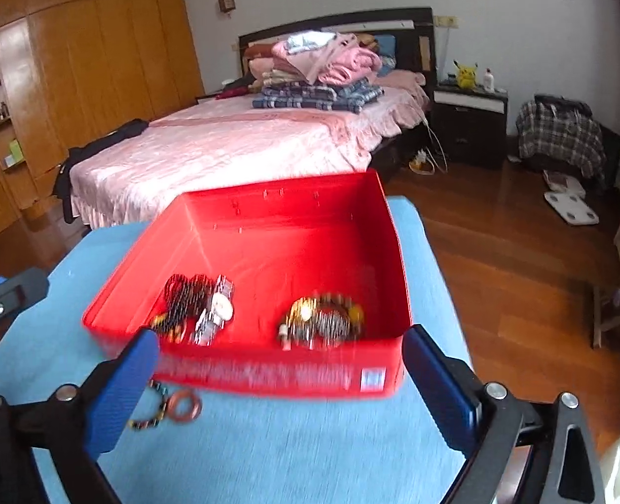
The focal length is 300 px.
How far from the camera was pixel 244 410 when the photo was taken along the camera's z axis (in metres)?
0.20

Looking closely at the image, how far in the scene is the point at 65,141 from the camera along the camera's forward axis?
6.911ft

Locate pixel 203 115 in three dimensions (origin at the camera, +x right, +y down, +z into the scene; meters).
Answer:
(-0.615, -0.806, 1.577)

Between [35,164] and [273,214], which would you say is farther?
[35,164]

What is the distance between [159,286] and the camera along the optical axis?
0.976ft

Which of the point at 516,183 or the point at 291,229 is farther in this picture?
the point at 516,183

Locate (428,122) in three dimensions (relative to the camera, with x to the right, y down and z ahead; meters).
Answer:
(0.782, -0.818, 1.719)

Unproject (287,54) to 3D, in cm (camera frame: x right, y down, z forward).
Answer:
(-8.0, -88.3, 115.2)

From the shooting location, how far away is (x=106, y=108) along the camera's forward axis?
236.1 centimetres

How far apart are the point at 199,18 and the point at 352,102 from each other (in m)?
2.93

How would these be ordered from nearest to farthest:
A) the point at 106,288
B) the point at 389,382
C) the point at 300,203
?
the point at 389,382
the point at 106,288
the point at 300,203

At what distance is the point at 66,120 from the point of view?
203.5 cm

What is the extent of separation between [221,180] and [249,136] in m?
0.33

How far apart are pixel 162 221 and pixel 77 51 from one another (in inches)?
127.08

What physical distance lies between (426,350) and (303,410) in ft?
0.45

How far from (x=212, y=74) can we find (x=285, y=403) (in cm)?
378.1

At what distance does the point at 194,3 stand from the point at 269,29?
129.4cm

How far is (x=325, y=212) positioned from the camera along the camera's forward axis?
362mm

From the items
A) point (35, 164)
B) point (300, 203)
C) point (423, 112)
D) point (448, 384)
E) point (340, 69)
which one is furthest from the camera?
point (35, 164)

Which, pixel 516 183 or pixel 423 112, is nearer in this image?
pixel 516 183

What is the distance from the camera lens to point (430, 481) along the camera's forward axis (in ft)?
0.45

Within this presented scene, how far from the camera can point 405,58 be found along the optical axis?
5.880ft

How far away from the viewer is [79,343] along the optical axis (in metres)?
0.25
